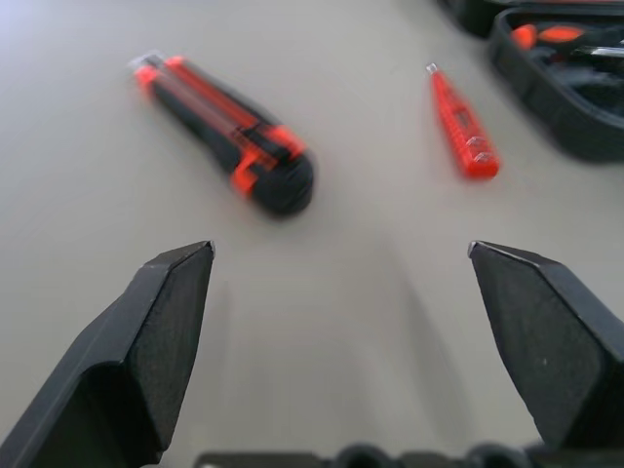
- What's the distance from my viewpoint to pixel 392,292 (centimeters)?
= 13.2
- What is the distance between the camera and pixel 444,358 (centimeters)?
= 12.0
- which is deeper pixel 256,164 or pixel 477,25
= pixel 477,25
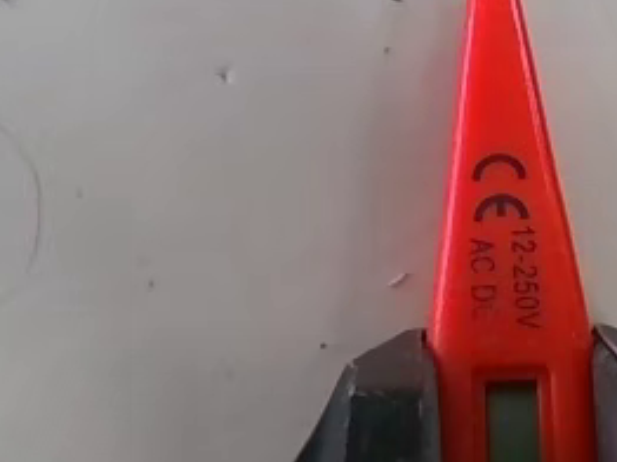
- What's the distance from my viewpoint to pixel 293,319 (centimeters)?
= 10.5
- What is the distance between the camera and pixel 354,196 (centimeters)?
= 10.9
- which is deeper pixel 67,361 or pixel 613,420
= pixel 67,361
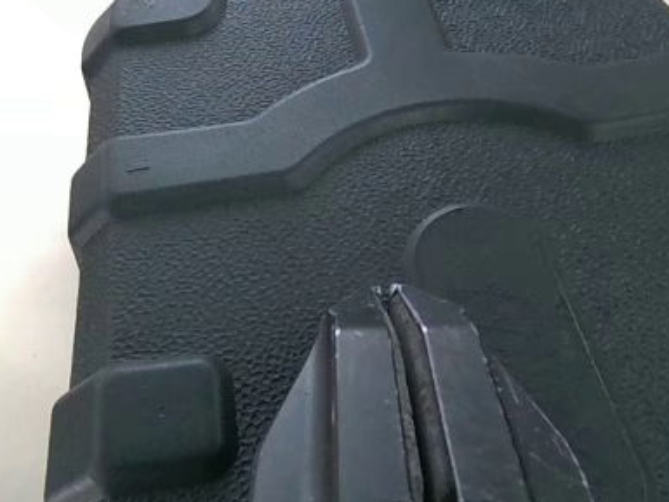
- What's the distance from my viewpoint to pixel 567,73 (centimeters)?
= 12.9
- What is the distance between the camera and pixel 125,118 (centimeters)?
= 12.4
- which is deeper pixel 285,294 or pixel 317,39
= pixel 317,39
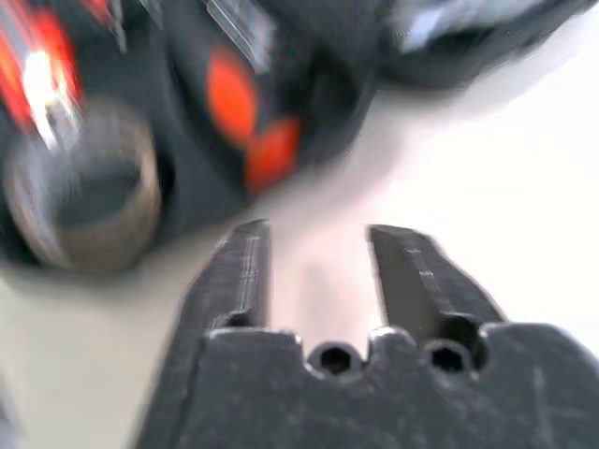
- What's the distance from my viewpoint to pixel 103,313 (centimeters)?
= 12.3
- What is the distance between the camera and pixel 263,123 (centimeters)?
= 13.7
